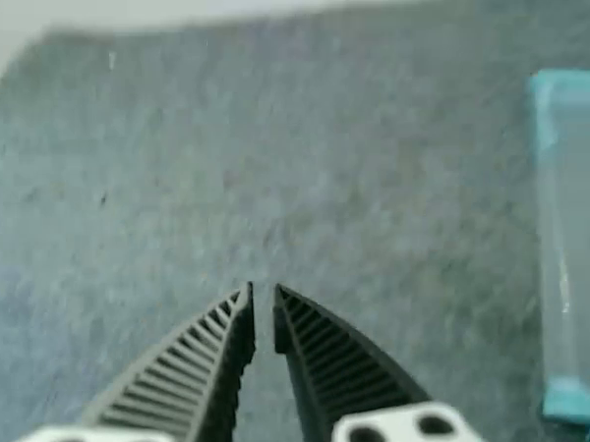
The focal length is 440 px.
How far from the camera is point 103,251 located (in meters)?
0.313

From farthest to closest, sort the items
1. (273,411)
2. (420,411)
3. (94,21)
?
(94,21), (273,411), (420,411)

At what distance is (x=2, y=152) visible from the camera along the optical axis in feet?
1.267

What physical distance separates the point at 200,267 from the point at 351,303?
0.101 meters

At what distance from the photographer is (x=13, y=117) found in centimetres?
40.4

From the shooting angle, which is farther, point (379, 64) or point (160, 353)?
point (379, 64)

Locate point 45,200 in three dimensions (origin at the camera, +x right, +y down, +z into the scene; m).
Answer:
(-0.194, -0.016, 0.349)

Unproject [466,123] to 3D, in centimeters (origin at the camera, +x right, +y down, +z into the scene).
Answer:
(11.4, -6.5, 29.4)

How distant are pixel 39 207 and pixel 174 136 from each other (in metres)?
0.117

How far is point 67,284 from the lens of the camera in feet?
1.013

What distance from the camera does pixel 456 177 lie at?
27.7cm

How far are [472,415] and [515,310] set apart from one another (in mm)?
59

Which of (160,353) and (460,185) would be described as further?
(460,185)

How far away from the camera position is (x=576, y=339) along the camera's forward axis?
221 mm

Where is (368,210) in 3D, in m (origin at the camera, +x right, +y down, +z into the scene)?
(0.047, -0.007, 0.281)

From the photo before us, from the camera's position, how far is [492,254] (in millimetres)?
250

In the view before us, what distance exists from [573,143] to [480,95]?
67 millimetres

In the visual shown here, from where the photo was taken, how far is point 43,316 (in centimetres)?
30.2

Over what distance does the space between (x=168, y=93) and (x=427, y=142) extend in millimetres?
213

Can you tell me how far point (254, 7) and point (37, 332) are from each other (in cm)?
30.4

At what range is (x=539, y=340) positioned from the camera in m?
0.226

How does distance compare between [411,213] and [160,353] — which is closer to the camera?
[160,353]

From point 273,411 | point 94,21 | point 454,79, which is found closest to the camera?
point 273,411
